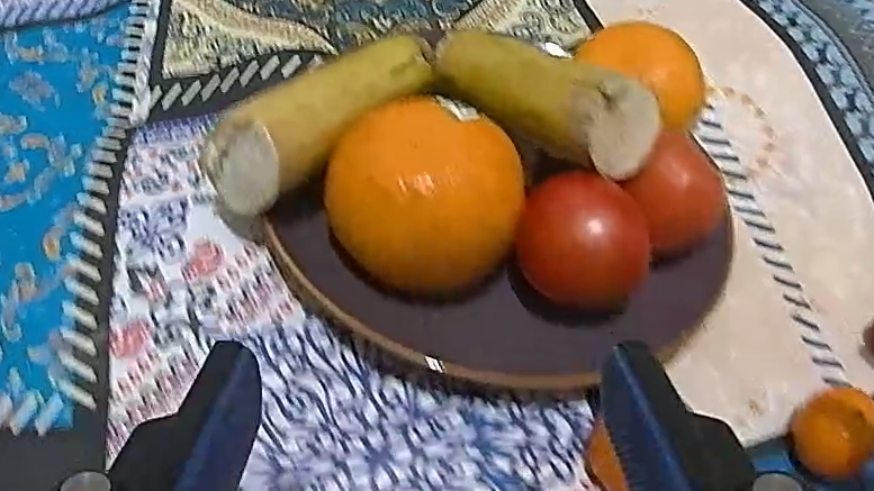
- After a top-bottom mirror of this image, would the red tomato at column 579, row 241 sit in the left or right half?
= right
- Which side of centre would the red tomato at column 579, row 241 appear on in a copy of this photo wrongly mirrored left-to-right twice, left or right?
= right
